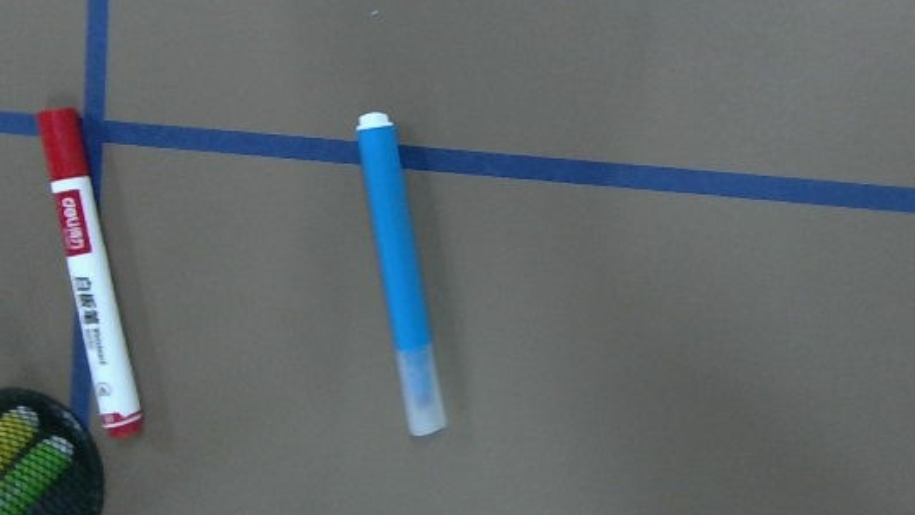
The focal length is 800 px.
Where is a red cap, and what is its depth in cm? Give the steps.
Pixel: (59, 126)
Edge pixels: (55, 108), (68, 176)
Size in pixels = sqrt((68 - 55)^2 + (176 - 108)^2) = 69 px
Real size: about 3.0 cm
Depth = focal length * real size / size in pixels = 800 * 3.0 / 69 = 34.8 cm
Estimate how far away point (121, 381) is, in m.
0.342
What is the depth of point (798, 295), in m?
0.320
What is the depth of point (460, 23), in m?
0.333
